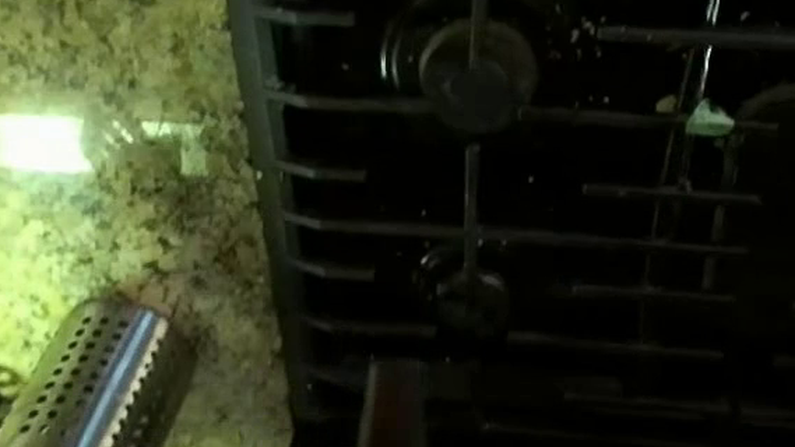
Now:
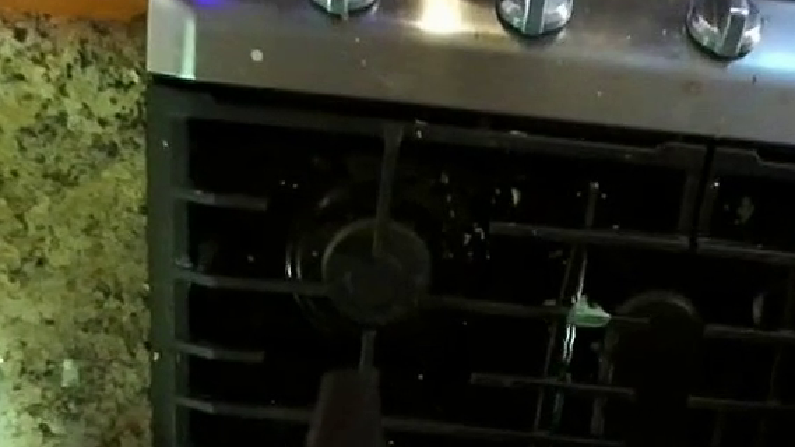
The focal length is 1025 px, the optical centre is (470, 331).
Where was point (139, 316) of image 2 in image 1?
[237, 133]
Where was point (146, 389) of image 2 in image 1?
[254, 203]
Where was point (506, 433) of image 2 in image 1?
[620, 242]
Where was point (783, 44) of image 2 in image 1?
out of view
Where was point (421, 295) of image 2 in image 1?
[525, 104]
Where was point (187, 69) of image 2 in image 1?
out of view
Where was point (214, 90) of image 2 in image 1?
out of view
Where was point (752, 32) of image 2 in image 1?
out of view
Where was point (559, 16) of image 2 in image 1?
out of view
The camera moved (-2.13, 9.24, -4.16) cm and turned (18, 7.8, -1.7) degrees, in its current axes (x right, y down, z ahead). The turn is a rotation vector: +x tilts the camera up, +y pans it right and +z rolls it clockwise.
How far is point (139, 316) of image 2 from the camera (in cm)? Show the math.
Match in image 1: (237, 133)
Lens distortion: small
With the camera's turn undone = (237, 133) rotated by (-18, -7.8, 1.7) degrees = (89, 448)
Disparity in y = 448 - 316 = 132 px
Pixels from centre = 448 - 331 = 117 px
Depth = (focal length × move down - pixels from centre × move ahead) / disparity = (1025 × 9.24 - 117 × (-4.16)) / 132 = (9471 - (-486.72)) / 132 = 9957.72 / 132 = 75.4 cm
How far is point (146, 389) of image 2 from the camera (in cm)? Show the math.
Match in image 1: (254, 203)
Lens distortion: small
With the camera's turn undone = (254, 203) rotated by (-18, -7.8, 1.7) degrees = (98, 521)
Disparity in y = 521 - 389 = 132 px
Pixels from centre = 521 - 331 = 190 px
Depth = (focal length × move down - pixels from centre × move ahead) / disparity = (1025 × 9.24 - 190 × (-4.16)) / 132 = (9471 - (-790.4)) / 132 = 10261.4 / 132 = 77.7 cm
